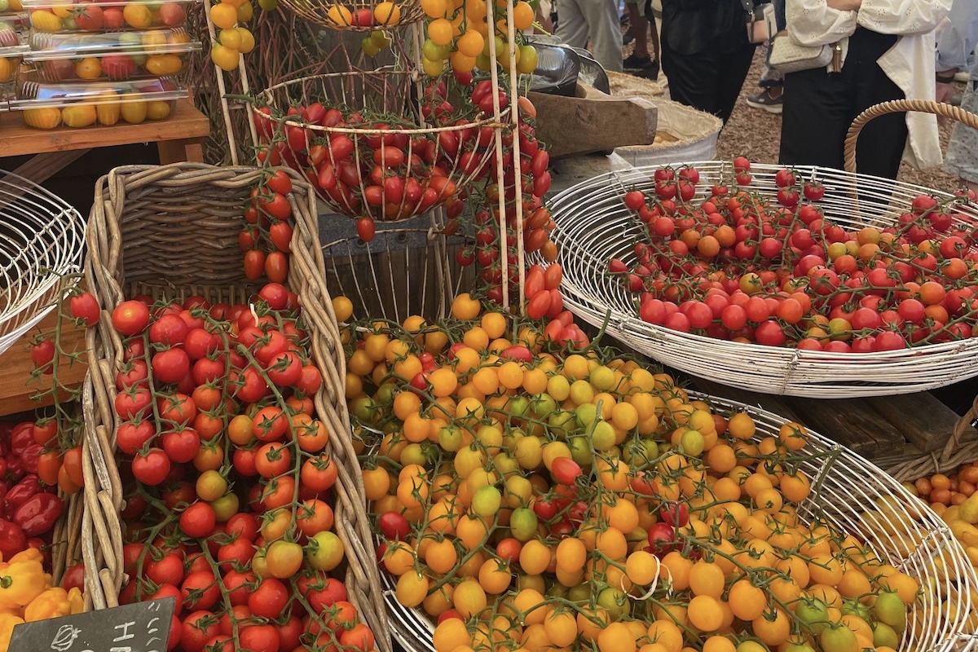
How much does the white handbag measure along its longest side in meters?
0.23 m.
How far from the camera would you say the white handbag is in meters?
3.46 m.
